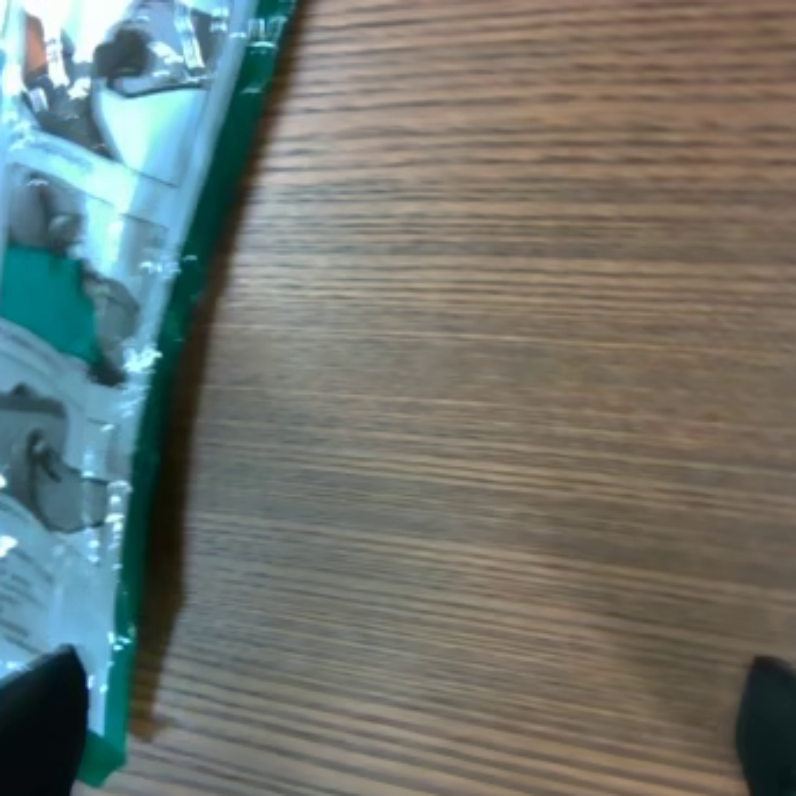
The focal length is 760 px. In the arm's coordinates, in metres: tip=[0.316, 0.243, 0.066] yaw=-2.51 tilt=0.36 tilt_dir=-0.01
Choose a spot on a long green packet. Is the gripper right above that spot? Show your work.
Long green packet: pixel (5, 138)
Spot straight below the gripper: (513, 502)
Error right in the image: about -0.117 m
Error up in the image: about 0.079 m
Image right, in the arm's axes = (cos(yaw), sin(yaw)) = (cos(-2.51), sin(-2.51)) = (-0.807, -0.590)
Image up, in the arm's axes = (-sin(yaw), cos(yaw)) = (0.590, -0.807)
Move = error right * image right + error up * image up = -0.117 * (-0.807, -0.590) + 0.079 * (0.590, -0.807) = (0.141, 0.005) m
Target = tip + move = (0.316, 0.243) + (0.141, 0.005) = (0.457, 0.248) m
Distance to move = sqrt(0.141^2 + 0.005^2) = 0.141 m
Lined up (within 0.02 m)? 0.141 >= 0.02, so no
